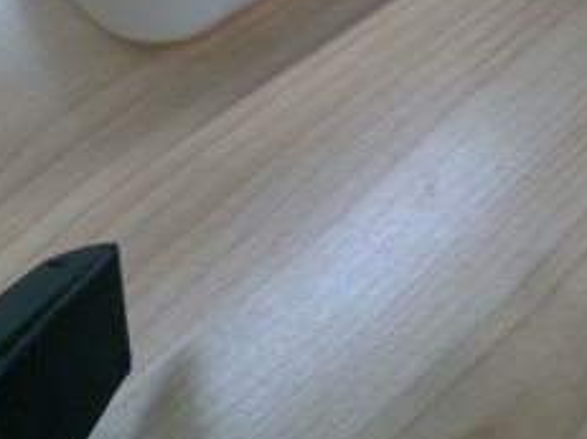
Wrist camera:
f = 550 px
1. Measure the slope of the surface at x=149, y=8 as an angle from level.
83 deg
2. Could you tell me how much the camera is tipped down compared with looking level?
59 deg
